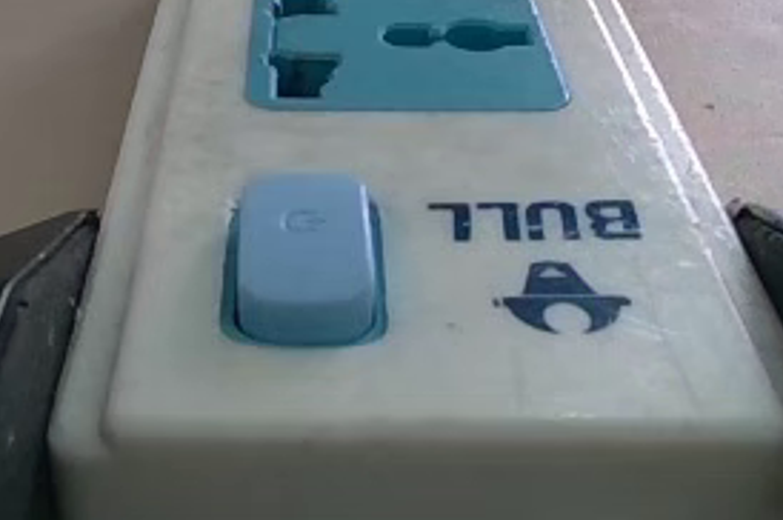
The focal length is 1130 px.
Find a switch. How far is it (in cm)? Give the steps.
Position in the image: (307, 261)
Endpoints: (232, 260), (378, 260)
Span in pixels = 378 - 232 = 146 px
True span ≈ 1.1 cm
Distance from the camera = focal length × true span / span in pixels = 1130 × 1.1 / 146 = 8.5 cm
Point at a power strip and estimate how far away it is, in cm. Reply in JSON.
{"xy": [432, 364], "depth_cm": 8.4}
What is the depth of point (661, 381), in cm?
8.2
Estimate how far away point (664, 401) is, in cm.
8.0
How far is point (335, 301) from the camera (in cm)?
8.4
